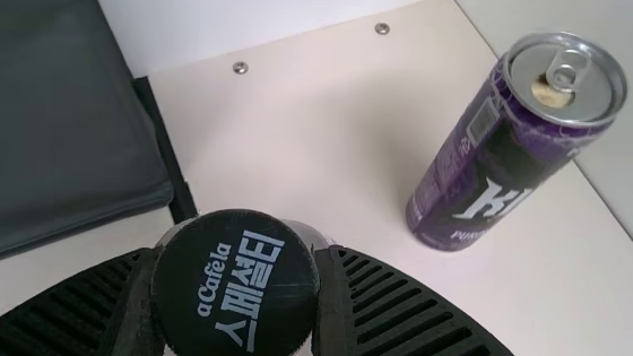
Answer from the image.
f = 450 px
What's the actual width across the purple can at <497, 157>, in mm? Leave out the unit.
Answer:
54
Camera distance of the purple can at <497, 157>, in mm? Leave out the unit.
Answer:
222
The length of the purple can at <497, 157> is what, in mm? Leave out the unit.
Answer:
157
